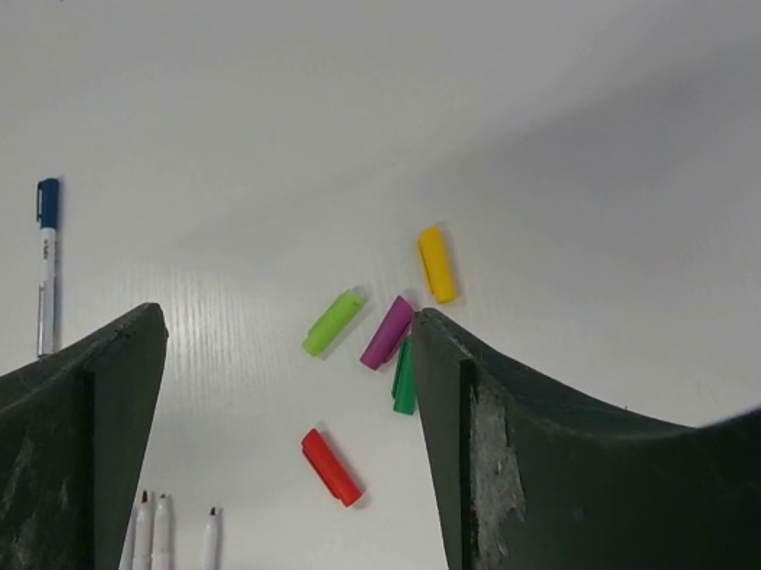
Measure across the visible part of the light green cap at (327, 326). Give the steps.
Physical span ≈ 4.3 cm
Edges: (307, 351), (357, 293)
Span in the image = √((357 - 307)² + (351 - 293)²) = 77 px
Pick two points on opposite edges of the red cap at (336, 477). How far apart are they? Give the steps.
Physical span ≈ 4.1 cm
Edges: (306, 435), (354, 502)
Span in the image = √((354 - 306)² + (502 - 435)²) = 82 px
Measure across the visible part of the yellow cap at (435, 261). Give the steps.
Physical span ≈ 4.1 cm
Edges: (427, 230), (446, 301)
Span in the image = √((446 - 427)² + (301 - 230)²) = 73 px
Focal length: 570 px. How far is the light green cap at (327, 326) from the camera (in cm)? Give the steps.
Depth = focal length · physical span / span in the image = 570 · 4.3 / 77 = 31.8 cm
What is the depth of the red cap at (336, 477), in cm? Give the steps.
Depth = focal length · physical span / span in the image = 570 · 4.1 / 82 = 28.5 cm
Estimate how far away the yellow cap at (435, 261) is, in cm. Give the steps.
Depth = focal length · physical span / span in the image = 570 · 4.1 / 73 = 32.0 cm
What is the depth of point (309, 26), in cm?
39.0
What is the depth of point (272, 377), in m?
0.329
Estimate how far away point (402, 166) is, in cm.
33.8
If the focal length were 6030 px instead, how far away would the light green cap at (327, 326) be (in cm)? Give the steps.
Depth = focal length · physical span / span in the image = 6030 · 4.3 / 77 = 336.7 cm
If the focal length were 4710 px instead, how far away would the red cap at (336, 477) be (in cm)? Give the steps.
Depth = focal length · physical span / span in the image = 4710 · 4.1 / 82 = 235.5 cm
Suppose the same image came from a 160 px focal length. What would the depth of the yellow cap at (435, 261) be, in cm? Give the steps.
Depth = focal length · physical span / span in the image = 160 · 4.1 / 73 = 9.0 cm
